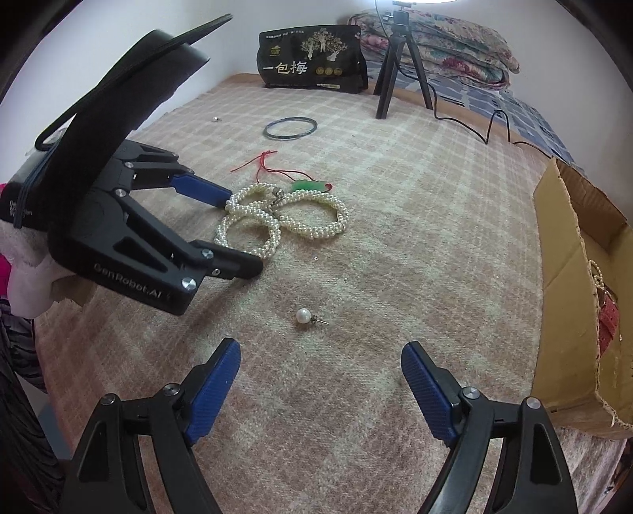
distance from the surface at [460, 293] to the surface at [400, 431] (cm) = 9.4
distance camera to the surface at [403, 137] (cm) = 25.2
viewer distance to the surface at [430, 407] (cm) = 7.6
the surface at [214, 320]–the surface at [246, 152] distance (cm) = 19.8
